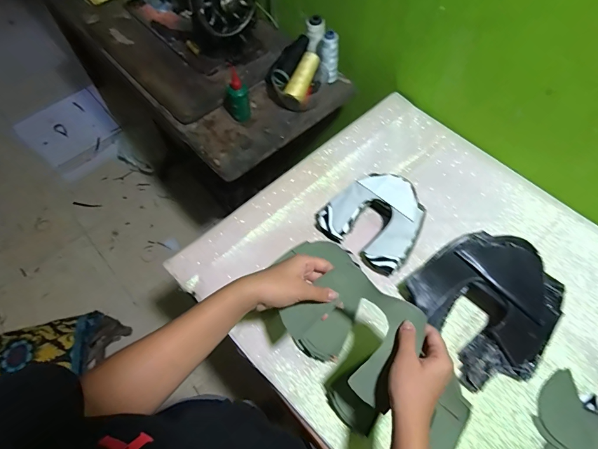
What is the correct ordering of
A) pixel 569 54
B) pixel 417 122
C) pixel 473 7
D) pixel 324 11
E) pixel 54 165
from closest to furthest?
pixel 569 54 → pixel 473 7 → pixel 417 122 → pixel 324 11 → pixel 54 165

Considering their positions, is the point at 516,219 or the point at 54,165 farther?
the point at 54,165

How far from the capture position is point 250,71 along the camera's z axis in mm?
860

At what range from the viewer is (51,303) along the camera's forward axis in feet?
4.506

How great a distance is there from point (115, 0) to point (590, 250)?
123.8cm

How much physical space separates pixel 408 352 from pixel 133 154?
5.138 ft

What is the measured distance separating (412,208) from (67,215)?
1504 mm

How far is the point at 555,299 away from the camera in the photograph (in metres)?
0.506

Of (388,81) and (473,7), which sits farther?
(388,81)

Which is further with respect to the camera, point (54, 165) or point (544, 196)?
point (54, 165)

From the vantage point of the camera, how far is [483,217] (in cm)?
66.6

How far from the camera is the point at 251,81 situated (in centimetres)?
85.8

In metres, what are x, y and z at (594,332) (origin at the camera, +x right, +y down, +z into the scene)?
(0.463, 0.168, 0.571)

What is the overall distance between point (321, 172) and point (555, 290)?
427mm

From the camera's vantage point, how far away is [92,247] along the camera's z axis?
148.8cm

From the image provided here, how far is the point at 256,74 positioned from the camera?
2.819 ft

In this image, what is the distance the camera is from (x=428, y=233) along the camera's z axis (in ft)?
2.123

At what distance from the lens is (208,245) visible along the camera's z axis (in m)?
0.655

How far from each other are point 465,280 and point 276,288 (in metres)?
0.303

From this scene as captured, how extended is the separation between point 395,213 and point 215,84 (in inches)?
20.11

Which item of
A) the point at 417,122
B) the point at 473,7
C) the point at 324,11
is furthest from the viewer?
the point at 324,11

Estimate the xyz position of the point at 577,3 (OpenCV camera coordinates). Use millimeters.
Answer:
(366, -290, 479)

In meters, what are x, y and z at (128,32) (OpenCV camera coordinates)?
(-0.433, -0.486, 0.927)
